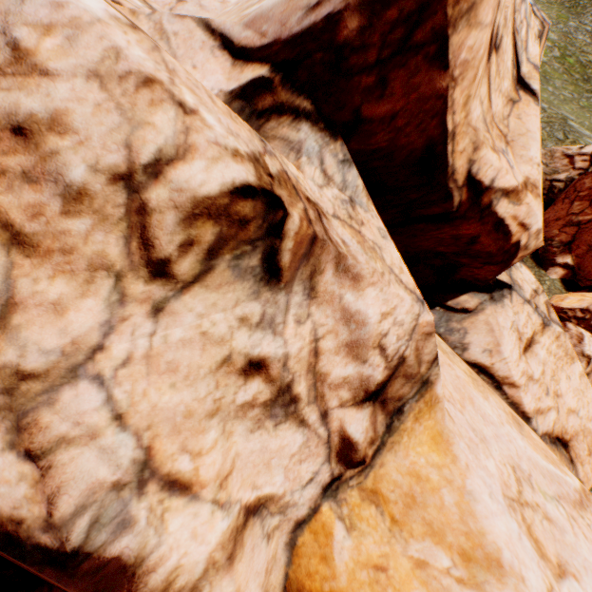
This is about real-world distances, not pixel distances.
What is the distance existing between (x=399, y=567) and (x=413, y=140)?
7493 millimetres

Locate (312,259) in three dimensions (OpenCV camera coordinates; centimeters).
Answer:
(24, -54, 454)

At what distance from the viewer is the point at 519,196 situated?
7.48 m

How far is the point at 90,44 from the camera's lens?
10.5ft

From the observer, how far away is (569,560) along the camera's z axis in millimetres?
5195

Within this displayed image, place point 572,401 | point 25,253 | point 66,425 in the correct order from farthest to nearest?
point 572,401 → point 66,425 → point 25,253

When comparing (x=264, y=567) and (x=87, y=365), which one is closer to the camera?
(x=87, y=365)

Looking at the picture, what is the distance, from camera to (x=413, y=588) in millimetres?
4707

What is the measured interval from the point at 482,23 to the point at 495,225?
4296 mm

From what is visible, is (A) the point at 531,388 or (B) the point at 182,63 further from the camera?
(A) the point at 531,388

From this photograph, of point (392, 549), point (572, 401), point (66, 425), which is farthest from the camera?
point (572, 401)

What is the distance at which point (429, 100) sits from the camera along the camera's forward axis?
17.6ft

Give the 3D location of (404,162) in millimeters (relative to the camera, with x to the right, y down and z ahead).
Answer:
(2242, -2752, 6328)

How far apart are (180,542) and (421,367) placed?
4801 mm

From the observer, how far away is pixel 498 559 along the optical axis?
4.71 metres

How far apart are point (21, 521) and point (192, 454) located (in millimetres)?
1832

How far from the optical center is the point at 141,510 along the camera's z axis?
12.1 ft

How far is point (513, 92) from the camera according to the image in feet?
28.6

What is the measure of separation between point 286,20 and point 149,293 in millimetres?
5143

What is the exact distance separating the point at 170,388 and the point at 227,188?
258 centimetres

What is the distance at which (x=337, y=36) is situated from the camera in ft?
15.9

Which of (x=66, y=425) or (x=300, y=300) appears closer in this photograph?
(x=66, y=425)

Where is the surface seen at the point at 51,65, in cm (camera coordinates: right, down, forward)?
(-251, -237, 310)
